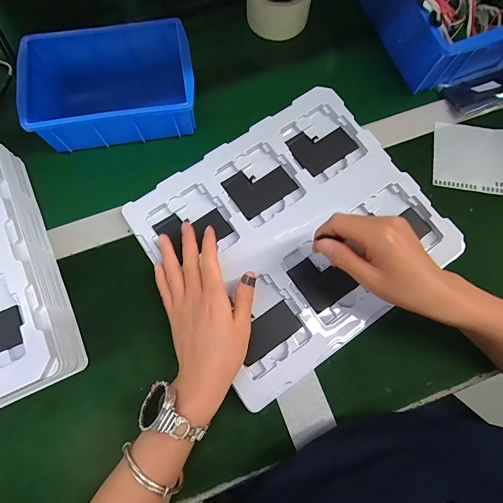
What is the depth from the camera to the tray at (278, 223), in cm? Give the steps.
Edge pixels: (232, 386), (464, 235)
Real size across the line of sight: about 33.7 cm
Size in pixels = sqrt((464 - 232)^2 + (386 - 235)^2) = 277 px
Focal length: about 330 px
Depth = focal length * real size / size in pixels = 330 * 33.7 / 277 = 40.1 cm
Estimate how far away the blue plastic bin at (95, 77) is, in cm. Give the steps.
Edge pixels: (16, 85), (194, 85)
Real size across the line of sight: about 22.8 cm
Size in pixels = 194 - 16 = 178 px
Depth = focal length * real size / size in pixels = 330 * 22.8 / 178 = 42.3 cm
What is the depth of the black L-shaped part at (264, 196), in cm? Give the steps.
Edge pixels: (234, 202), (284, 169)
Real size across the line of sight: about 7.6 cm
Size in pixels = sqrt((284 - 234)^2 + (202 - 169)^2) = 60 px
Depth = focal length * real size / size in pixels = 330 * 7.6 / 60 = 41.8 cm
